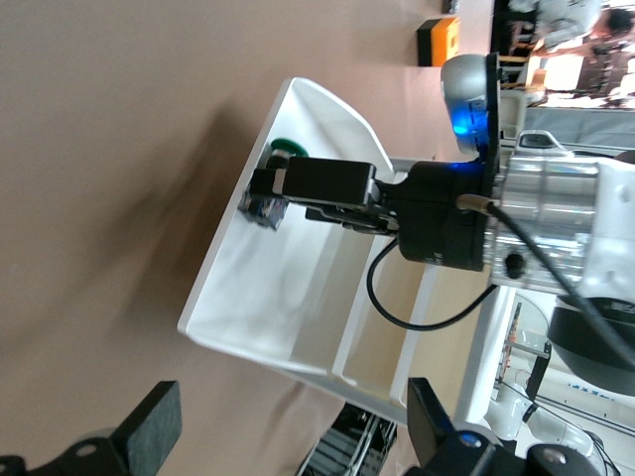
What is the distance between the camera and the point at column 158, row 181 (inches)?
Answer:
13.9 in
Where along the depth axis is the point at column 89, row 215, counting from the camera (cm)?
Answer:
30.6 cm
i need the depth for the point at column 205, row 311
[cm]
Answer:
33.2 cm
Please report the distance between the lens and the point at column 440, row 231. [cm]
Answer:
27.3 cm
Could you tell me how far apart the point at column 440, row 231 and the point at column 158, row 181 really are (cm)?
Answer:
25.2 cm
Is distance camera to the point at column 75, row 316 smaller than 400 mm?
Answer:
yes
